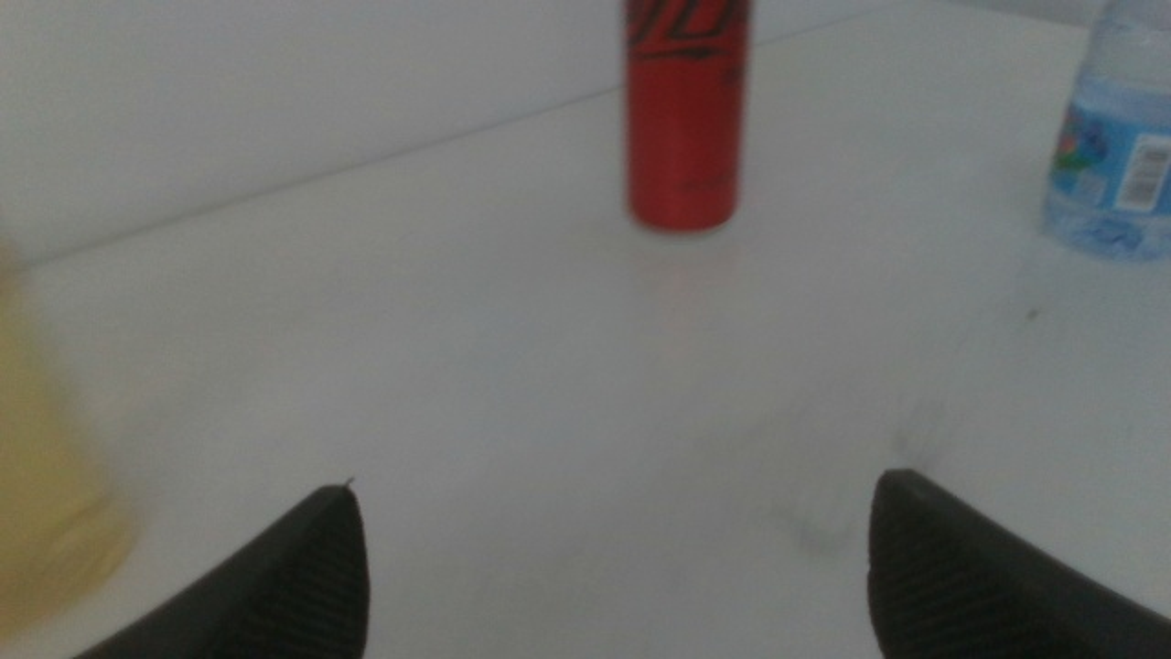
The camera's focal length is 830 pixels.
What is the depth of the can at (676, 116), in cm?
37.5
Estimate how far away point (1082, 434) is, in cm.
27.9
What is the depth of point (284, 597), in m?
0.093
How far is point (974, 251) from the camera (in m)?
0.376
